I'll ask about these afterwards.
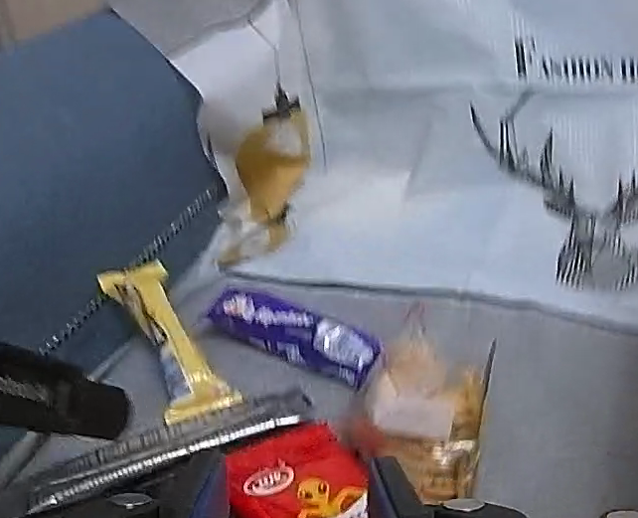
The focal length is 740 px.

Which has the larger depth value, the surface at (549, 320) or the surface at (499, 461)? surface at (549, 320)
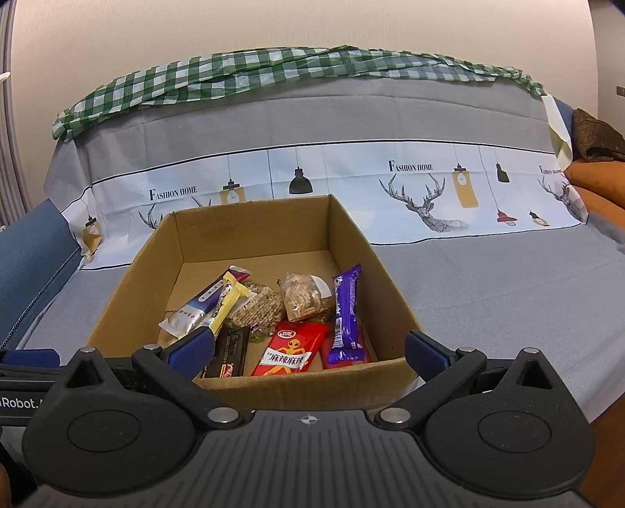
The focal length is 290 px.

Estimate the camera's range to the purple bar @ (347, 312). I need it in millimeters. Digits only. 309
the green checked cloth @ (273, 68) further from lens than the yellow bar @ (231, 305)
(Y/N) Y
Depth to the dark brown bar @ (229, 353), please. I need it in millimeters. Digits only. 291
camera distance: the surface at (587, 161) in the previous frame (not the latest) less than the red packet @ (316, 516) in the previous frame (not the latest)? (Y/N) N
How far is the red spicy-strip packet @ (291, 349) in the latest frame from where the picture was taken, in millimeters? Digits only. 315
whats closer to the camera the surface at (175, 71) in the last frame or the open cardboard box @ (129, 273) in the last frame open cardboard box @ (129, 273) in the last frame
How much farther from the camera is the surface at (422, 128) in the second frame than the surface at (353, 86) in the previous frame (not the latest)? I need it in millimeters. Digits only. 134
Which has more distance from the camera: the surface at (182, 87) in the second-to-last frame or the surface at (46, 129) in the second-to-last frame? surface at (182, 87) in the second-to-last frame
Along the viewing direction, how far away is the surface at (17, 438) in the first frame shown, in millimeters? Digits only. 362
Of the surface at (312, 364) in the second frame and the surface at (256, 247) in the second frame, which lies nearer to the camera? surface at (312, 364) in the second frame
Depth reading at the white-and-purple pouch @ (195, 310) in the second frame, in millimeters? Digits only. 337
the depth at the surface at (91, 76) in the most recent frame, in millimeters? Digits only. 604
